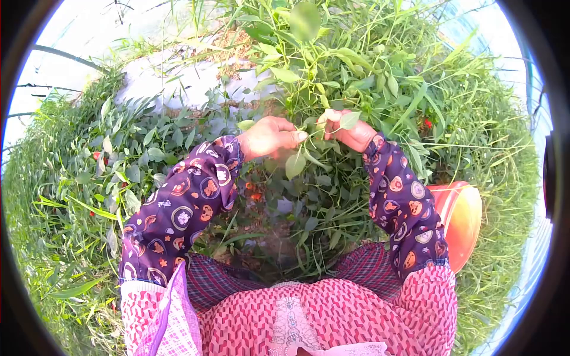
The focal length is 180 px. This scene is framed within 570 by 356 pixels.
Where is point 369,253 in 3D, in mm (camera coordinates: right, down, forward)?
(199, 171, 348)

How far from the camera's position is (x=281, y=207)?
2.126 ft

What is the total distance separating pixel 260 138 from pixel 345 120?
0.161m

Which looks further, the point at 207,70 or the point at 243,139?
the point at 207,70

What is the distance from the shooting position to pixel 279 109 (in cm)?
67.9

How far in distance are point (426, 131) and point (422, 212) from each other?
2.724 ft

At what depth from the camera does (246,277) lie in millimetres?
543

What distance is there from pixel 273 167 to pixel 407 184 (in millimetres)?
334

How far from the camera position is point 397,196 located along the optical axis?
290 millimetres

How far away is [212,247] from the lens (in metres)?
0.568

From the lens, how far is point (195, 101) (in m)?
0.661

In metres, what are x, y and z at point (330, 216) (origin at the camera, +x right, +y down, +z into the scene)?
(0.118, 0.092, 0.409)

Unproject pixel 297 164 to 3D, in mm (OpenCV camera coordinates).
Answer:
(34, -24, 360)

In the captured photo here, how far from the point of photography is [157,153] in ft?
1.004

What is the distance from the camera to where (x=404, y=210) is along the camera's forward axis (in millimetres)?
283

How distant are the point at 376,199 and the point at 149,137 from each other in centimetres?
50.6

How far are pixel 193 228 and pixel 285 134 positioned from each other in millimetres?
229

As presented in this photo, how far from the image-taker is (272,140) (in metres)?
0.306

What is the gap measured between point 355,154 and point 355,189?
100 mm
